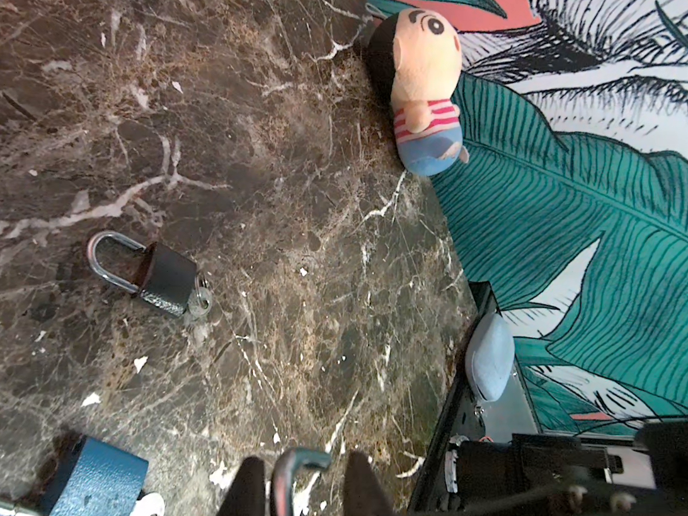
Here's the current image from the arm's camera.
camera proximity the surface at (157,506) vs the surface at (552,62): surface at (157,506)
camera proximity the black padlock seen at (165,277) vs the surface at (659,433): surface at (659,433)
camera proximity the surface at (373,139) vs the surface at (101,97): surface at (101,97)
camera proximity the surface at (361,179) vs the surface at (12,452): surface at (12,452)
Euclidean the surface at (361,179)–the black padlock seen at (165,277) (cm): 26.0
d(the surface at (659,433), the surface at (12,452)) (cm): 22.6
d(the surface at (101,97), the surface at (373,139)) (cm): 31.2
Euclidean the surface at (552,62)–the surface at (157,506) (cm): 59.4
